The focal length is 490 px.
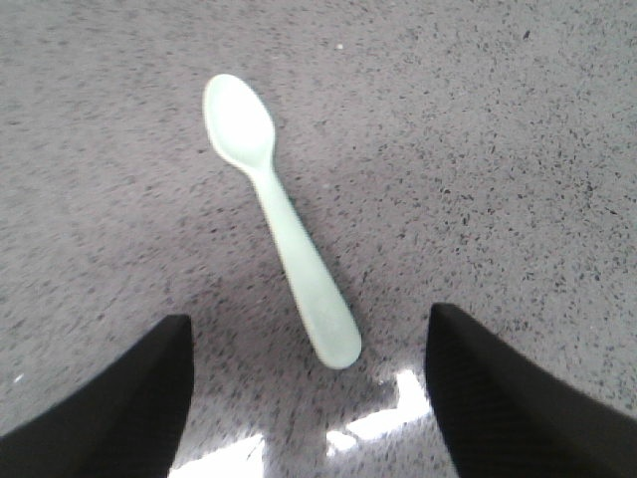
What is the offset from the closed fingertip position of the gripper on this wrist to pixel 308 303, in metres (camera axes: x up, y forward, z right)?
(-0.010, 0.114, 0.000)

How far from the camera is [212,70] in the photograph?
0.274 metres

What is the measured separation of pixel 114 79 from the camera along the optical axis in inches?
10.71

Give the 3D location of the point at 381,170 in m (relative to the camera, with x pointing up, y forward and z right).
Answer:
(0.025, 0.260, 0.039)

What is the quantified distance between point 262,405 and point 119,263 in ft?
0.321

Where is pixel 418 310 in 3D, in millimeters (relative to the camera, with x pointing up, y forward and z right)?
(-45, 242, 54)

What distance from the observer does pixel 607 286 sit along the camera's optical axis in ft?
0.809

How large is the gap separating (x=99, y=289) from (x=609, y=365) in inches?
9.75

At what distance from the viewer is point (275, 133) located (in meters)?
0.265

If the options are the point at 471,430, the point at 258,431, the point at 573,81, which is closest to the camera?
the point at 471,430

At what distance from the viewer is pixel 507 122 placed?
269mm

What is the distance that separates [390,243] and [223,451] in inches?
4.92

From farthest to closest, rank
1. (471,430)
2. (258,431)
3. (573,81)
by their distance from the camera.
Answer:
(573,81), (258,431), (471,430)

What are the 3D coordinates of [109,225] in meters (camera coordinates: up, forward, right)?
(-0.004, 0.251, -0.100)

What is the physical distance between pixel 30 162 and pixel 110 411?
0.734 feet

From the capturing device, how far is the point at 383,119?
0.880 feet

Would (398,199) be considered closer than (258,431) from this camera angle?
No

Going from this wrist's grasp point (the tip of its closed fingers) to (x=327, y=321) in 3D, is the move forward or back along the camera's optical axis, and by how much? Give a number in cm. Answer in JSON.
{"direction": "forward", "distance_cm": 11.1}

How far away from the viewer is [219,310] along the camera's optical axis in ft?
0.789

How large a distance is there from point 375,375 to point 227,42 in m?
0.195

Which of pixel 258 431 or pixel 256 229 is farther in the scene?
pixel 256 229

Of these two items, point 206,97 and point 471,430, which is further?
point 206,97

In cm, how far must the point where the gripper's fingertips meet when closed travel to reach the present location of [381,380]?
12.7

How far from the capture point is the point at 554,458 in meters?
0.065

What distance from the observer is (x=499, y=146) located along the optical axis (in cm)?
26.5

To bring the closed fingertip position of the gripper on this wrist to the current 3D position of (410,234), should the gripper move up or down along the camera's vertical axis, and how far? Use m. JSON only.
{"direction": "up", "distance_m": 0.022}

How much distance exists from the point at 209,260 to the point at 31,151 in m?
0.111
